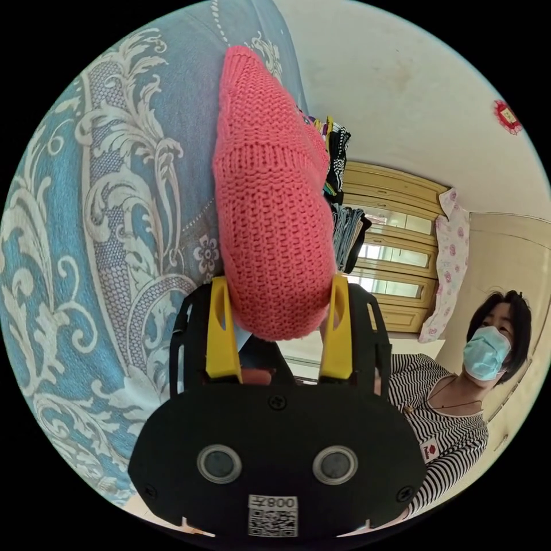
How much distance separates the camera from point (401, 284)?
[A] 1.1 meters
[B] 1.6 meters
[B] 1.6 meters

Estimate depth: point (383, 218).
[A] 0.7 meters
[B] 1.4 meters
[C] 0.4 meters
[B] 1.4 meters

Is point (335, 376) more than 0.036 meters from where the picture was taken?
[A] No
[B] Yes
[B] Yes

Need to know if point (328, 379) is further from the camera than point (408, 188).
[A] No
[B] Yes
[A] No

Range to point (375, 233)?
[A] 1.0 meters
[B] 1.5 meters
[C] 0.7 meters
[D] 0.5 meters
[B] 1.5 meters

